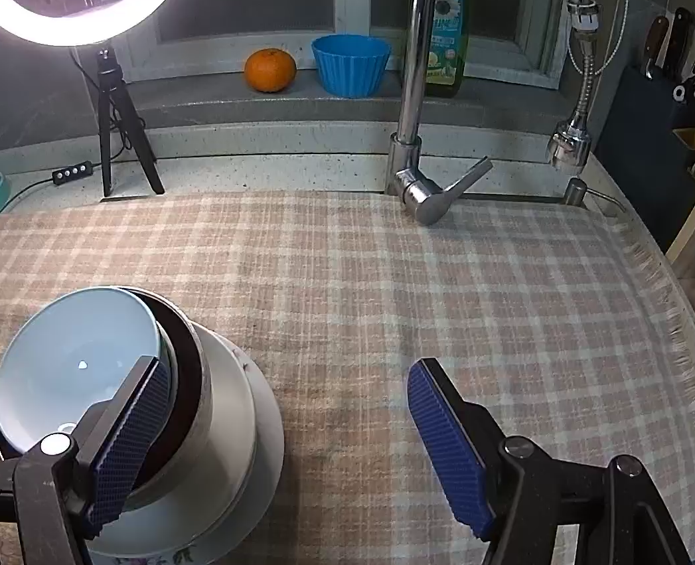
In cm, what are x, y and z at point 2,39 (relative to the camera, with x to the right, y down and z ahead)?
(-49.9, -36.0, 36.3)

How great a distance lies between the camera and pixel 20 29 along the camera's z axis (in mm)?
277

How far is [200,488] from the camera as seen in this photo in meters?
0.207

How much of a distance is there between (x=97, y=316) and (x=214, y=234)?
22.4 cm

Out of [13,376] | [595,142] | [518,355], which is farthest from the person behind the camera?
[595,142]

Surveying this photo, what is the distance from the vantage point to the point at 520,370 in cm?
33.5

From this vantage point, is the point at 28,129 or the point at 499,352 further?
the point at 28,129

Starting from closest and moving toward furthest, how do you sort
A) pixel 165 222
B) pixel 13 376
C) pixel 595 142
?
pixel 13 376, pixel 165 222, pixel 595 142

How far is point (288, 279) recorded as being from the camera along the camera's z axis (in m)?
0.379

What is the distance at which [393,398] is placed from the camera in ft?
1.008

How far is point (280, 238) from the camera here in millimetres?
416

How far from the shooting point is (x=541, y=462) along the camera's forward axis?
7.3 centimetres

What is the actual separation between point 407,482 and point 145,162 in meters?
0.474

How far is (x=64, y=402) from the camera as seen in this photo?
7.08 inches

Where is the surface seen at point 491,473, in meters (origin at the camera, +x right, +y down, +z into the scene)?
(0.030, 0.038, 0.072)

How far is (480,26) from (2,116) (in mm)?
855

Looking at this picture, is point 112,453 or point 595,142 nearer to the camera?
point 112,453

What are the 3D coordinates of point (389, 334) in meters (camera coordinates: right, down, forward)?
(0.036, 0.044, 0.346)

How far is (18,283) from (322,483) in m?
0.378

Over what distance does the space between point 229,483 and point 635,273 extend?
1.623ft

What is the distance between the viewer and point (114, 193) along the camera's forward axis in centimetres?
50.1

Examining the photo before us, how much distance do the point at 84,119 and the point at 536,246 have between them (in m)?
0.656

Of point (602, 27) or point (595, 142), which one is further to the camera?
point (595, 142)
